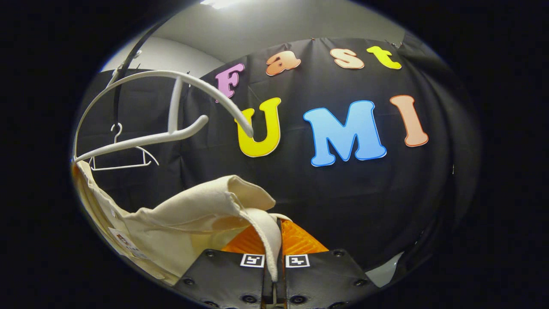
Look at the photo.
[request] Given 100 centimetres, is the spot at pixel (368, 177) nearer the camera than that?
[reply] Yes.
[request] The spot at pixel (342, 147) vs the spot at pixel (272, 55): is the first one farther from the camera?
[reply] No.
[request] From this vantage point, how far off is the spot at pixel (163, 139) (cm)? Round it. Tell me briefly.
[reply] Roughly 8 centimetres from the viewpoint.
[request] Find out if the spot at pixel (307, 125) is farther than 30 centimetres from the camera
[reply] Yes.
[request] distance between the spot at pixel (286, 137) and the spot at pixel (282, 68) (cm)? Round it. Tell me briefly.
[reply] Looks like 50 centimetres.
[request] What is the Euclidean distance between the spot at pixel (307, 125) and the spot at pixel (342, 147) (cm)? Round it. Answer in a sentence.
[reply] I'd say 20 centimetres.
